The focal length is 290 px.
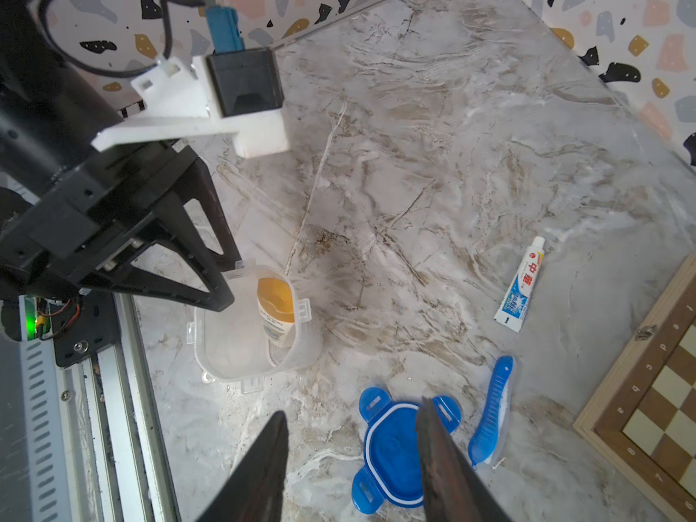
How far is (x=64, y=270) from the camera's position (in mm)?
144

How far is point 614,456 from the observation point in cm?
26.2

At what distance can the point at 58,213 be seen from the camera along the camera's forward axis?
12.6 centimetres

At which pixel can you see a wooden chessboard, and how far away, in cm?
[687, 384], 26.8 cm

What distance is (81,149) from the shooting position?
0.138 meters

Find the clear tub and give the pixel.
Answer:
(252, 343)

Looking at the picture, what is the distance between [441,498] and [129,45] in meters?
0.663

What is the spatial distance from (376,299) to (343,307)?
4.0 cm

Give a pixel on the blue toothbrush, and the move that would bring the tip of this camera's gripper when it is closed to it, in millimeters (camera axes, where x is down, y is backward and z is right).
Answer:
(493, 406), offset (87, -198, 144)

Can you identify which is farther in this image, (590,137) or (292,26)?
(292,26)

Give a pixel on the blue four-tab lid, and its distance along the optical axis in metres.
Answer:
[393, 451], 0.297 metres

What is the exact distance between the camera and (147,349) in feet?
1.154

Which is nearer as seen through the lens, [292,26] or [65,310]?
[65,310]

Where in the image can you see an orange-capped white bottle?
[276,306]

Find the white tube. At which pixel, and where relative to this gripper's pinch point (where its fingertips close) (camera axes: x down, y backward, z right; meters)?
[522,284], offset (-0.025, -0.232, 0.194)

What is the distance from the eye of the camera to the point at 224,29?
137 mm

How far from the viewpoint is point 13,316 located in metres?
0.371

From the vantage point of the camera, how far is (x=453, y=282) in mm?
346

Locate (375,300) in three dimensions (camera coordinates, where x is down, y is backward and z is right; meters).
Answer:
(0.043, -0.348, 0.033)

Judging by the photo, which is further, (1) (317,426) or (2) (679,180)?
(2) (679,180)

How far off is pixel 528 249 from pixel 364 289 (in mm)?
196

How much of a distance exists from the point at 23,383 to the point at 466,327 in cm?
51.7

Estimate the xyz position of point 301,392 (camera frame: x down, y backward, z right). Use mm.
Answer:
(134, -324, -51)
